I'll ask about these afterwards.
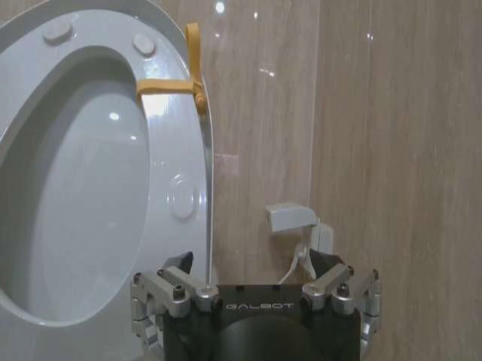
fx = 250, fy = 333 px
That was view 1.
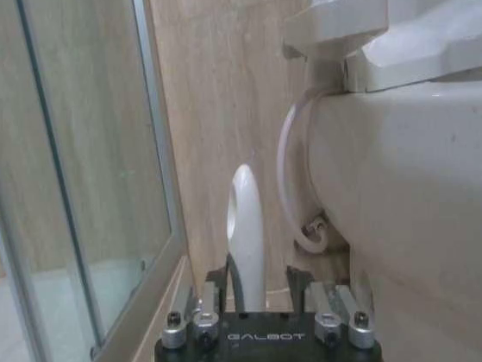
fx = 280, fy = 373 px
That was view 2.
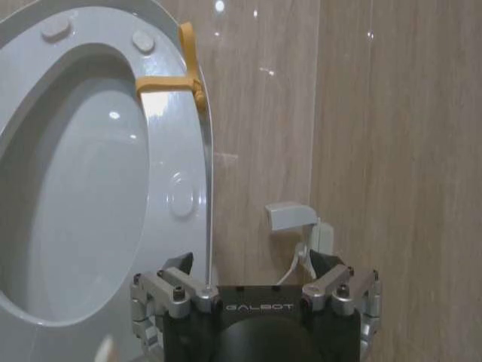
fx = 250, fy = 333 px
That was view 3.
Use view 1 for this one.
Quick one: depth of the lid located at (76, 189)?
That's 37.1 cm.
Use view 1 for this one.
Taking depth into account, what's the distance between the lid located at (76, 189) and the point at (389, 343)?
~58.0 cm
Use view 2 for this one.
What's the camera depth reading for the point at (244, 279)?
Maybe 17.5 cm.
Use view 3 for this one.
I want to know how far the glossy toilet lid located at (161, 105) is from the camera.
It's roughly 35.7 cm from the lens.
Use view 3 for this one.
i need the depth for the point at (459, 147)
Around 34.0 cm.
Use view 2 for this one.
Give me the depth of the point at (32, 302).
Roughly 32.8 cm.
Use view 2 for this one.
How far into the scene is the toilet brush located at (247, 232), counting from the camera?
About 17.8 cm from the camera.
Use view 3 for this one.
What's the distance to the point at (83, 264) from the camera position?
Approximately 35.1 cm.
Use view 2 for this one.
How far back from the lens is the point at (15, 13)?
It's about 34.5 cm away.
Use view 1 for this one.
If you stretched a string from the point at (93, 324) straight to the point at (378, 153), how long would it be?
It comes to 54.3 cm.
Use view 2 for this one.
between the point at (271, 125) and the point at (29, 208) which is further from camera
Looks like the point at (271, 125).
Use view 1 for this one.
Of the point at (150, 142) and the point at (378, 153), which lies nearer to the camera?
The point at (150, 142) is closer.
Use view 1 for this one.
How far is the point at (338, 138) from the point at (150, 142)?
Straight line: 52.2 cm.
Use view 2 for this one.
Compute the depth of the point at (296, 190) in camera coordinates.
Depth: 71.2 cm.
